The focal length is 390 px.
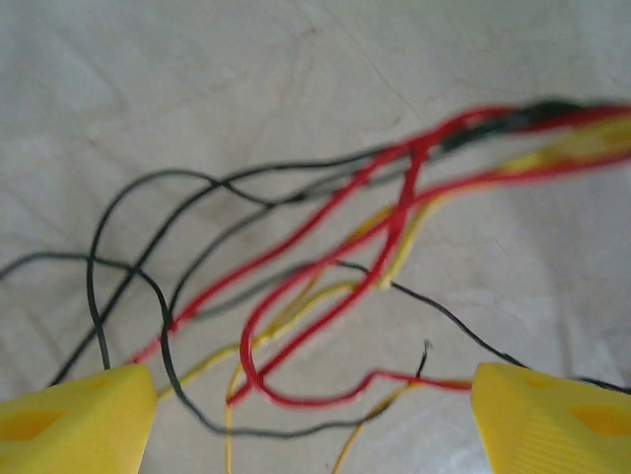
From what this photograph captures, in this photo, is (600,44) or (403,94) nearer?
(403,94)

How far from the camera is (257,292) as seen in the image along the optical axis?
0.154 m

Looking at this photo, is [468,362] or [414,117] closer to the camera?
[414,117]

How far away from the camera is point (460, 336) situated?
204mm

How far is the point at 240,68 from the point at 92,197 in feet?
0.233

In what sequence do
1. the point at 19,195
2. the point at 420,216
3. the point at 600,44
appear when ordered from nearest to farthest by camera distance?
the point at 19,195
the point at 420,216
the point at 600,44

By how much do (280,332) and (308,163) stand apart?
7.0 centimetres

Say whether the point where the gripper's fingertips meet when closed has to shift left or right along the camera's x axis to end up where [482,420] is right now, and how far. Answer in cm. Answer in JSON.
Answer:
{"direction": "right", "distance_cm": 3.9}

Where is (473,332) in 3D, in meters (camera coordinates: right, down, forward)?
(0.089, 0.051, 0.209)

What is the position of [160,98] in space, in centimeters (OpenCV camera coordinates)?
(-5.2, -4.9, 13.5)

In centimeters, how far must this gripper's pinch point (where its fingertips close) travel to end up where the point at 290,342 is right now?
7.0

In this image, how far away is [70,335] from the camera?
127 mm

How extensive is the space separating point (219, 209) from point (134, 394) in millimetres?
76

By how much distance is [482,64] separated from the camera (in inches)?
7.88

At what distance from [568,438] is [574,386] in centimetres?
1.7

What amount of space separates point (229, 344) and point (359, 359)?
6.2cm

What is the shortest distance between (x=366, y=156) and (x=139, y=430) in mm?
133

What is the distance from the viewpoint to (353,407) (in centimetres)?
17.7

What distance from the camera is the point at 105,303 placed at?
131 millimetres

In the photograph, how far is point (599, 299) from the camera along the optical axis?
10.23 inches

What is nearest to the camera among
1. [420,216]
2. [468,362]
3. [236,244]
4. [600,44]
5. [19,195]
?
[19,195]

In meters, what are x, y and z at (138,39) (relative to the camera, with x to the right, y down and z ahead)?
(-0.058, -0.068, 0.131)

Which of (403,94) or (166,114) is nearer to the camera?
(166,114)

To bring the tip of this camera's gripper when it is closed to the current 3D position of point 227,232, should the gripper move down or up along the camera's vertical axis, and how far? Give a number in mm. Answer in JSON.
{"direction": "up", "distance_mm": 37}

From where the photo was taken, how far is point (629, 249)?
0.892ft

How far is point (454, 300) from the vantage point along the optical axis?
20.1 centimetres

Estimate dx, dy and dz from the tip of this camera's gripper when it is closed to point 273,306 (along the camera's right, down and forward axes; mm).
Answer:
(-16, -7, 65)
